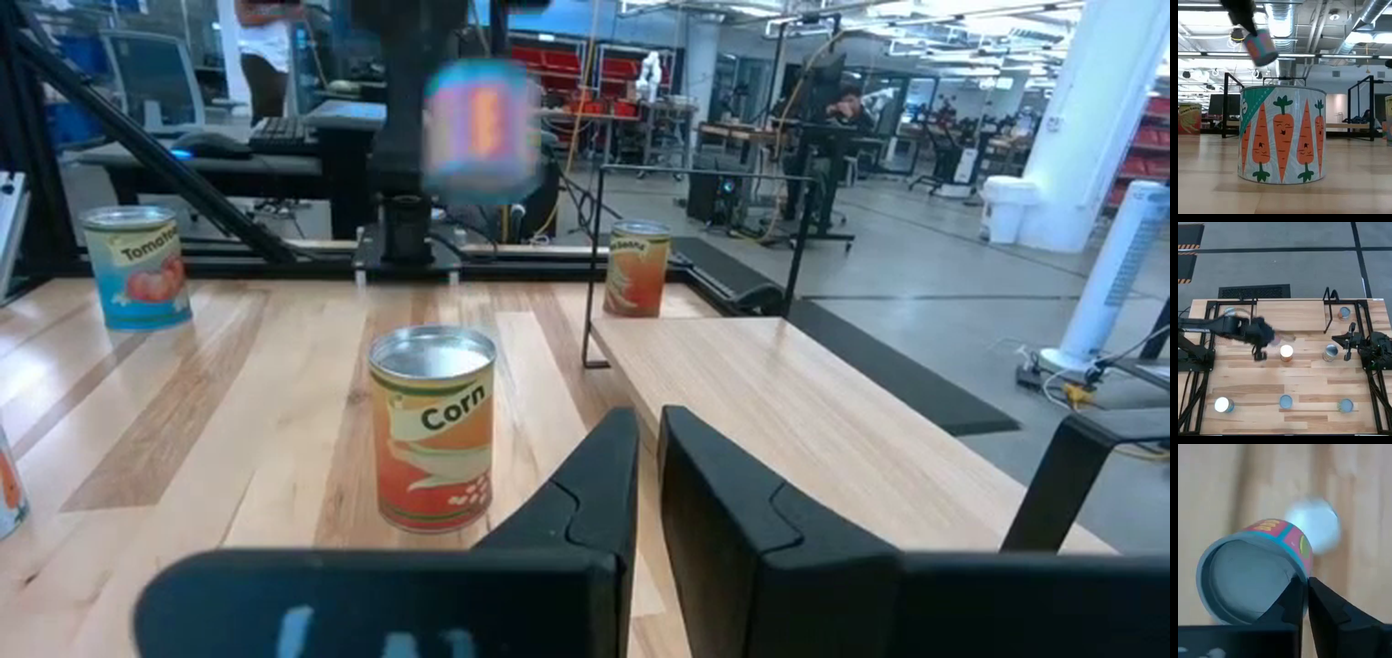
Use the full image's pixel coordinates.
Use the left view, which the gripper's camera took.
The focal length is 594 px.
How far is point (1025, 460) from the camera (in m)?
2.002
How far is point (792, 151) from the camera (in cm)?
455.8
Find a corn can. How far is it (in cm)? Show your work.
Position in the image: (433, 426)
Edges: (432, 326), (432, 531)
Apparent size = 531 − 326 = 205 px
True size ≈ 11.3 cm
Distance = focal length × true size / apparent size = 594 × 11.3 / 205 = 32.7 cm
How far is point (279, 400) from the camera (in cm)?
44.3
